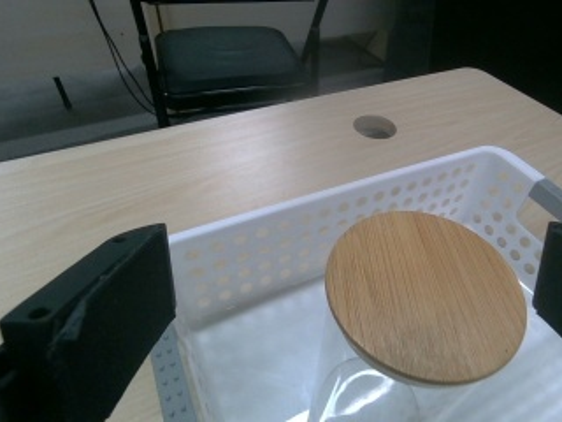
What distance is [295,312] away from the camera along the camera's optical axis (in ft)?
0.850

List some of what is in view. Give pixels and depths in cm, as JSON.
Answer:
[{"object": "lid", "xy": [425, 294], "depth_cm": 12.2}]

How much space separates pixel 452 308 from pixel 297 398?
13.4cm

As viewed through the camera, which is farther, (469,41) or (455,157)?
(469,41)

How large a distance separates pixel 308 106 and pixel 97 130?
1.341 meters

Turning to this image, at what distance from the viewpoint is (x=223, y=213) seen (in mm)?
329

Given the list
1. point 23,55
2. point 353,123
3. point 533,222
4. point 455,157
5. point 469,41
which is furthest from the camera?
point 23,55

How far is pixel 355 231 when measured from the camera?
0.467ft

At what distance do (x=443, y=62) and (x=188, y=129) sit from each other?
1.249 metres

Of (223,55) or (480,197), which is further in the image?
(223,55)

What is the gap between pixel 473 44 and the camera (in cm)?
119.0

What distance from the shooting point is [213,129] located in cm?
42.1

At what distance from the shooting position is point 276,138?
410 mm

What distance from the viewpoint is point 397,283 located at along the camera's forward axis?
4.94 inches

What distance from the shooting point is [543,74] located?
978mm

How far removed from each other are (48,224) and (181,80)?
750 millimetres

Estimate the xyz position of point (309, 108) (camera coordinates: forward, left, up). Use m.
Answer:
(0.459, -0.036, 0.124)

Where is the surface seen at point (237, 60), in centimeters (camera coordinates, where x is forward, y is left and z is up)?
(106.0, 11.6, 41.4)
